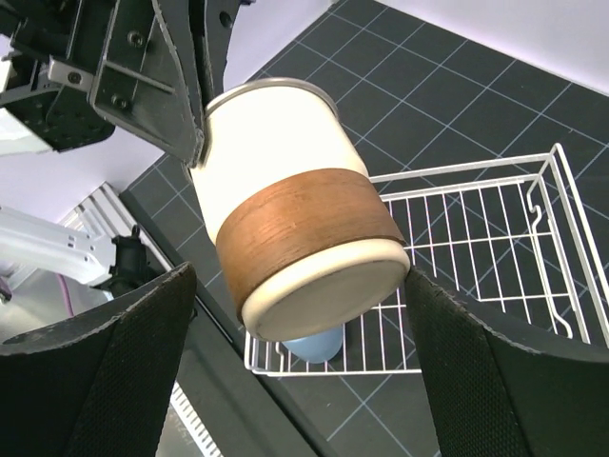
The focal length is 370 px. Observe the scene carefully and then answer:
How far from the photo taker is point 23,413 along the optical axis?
60 millimetres

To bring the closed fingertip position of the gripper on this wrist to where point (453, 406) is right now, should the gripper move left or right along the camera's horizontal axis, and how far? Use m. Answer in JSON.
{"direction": "right", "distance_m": 0.043}

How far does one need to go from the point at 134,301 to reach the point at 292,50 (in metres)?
0.86

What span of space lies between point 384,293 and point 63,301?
30.32 inches

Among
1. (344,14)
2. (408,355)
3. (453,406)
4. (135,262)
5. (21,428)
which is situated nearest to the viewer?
(21,428)

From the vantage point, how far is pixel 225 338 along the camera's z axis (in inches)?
23.81

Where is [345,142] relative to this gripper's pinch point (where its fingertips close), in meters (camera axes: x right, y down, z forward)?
(0.019, -0.052, 0.000)

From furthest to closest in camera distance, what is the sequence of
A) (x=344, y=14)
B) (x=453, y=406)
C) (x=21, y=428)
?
(x=344, y=14) > (x=453, y=406) > (x=21, y=428)

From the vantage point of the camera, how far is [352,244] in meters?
0.12

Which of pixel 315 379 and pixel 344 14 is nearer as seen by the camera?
pixel 315 379

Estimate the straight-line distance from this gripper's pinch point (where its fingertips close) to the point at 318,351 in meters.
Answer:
0.35

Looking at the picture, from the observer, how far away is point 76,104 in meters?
0.26

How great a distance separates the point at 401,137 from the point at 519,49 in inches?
10.73

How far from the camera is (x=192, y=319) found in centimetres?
62.9

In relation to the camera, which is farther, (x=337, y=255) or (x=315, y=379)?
(x=315, y=379)

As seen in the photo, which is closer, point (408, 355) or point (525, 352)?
point (525, 352)

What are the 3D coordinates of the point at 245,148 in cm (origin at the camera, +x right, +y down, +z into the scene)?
(-2.2, -2.9, 13.4)

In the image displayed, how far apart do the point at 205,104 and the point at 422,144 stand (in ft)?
1.87

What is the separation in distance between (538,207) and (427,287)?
0.52 metres

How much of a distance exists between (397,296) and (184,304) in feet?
1.55

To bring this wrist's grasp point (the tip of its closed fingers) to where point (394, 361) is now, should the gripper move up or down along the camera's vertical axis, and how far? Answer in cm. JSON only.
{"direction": "down", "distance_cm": 17.0}

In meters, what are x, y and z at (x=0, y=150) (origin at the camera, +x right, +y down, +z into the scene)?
(-0.243, -0.061, 0.293)

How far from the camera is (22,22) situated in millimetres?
222

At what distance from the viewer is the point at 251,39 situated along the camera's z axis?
83.3 centimetres

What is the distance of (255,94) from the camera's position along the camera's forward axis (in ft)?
0.47

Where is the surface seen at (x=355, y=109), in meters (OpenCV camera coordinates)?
(0.097, -0.232, 0.730)

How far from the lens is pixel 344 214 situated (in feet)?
0.39
